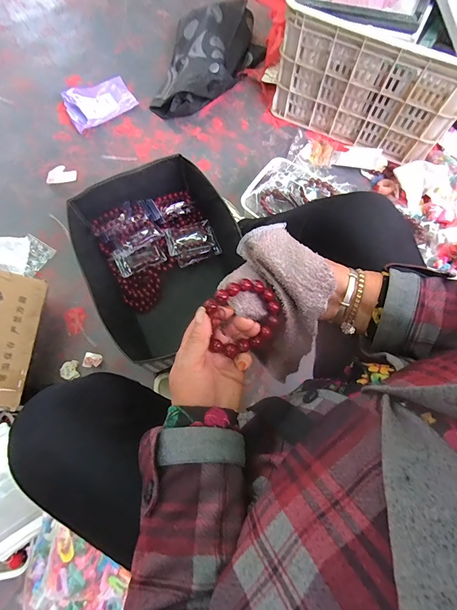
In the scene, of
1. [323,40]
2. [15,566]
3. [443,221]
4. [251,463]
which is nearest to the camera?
[251,463]

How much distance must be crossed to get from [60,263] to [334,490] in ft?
2.862

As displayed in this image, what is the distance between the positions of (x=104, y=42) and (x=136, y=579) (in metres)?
1.486

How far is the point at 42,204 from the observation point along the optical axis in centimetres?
91.8

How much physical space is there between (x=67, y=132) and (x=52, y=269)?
1.526ft

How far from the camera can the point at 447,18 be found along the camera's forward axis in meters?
0.718

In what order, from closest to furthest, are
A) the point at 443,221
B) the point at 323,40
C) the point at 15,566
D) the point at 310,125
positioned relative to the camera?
the point at 15,566, the point at 323,40, the point at 443,221, the point at 310,125

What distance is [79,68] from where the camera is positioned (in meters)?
1.086

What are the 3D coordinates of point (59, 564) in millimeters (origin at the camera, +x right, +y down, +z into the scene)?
(-249, 383, 479)

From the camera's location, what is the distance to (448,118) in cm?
80.3

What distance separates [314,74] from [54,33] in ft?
3.135

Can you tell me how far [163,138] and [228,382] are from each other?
0.911 metres

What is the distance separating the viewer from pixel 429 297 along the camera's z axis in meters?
0.320

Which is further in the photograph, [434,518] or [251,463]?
[251,463]

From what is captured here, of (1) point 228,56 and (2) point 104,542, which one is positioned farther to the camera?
(1) point 228,56

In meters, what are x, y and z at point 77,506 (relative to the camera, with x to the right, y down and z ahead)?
(-0.164, 0.219, 0.352)

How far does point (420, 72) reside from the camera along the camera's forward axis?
746 mm

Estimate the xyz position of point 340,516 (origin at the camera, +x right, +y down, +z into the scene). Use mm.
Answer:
(64, 121, 185)

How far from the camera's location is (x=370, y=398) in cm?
25.5

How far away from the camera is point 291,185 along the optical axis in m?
0.764

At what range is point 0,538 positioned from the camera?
0.575m

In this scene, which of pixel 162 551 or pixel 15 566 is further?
pixel 15 566

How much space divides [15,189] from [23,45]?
599 millimetres
